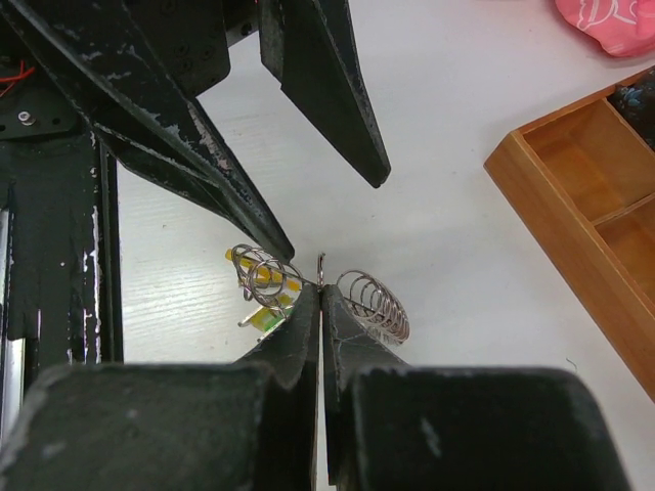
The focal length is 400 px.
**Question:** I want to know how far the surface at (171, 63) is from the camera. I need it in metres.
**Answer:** The surface at (171, 63) sits about 0.141 metres away.

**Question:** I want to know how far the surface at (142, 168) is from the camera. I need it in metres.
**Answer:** The surface at (142, 168) sits about 0.150 metres away.

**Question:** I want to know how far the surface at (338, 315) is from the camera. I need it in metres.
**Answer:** The surface at (338, 315) sits about 0.108 metres away.

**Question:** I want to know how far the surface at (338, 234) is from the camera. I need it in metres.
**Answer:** The surface at (338, 234) sits about 0.304 metres away.

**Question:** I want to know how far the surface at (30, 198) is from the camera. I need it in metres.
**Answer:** The surface at (30, 198) sits about 0.295 metres away.

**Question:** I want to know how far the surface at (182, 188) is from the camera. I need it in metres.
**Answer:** The surface at (182, 188) sits about 0.150 metres away.

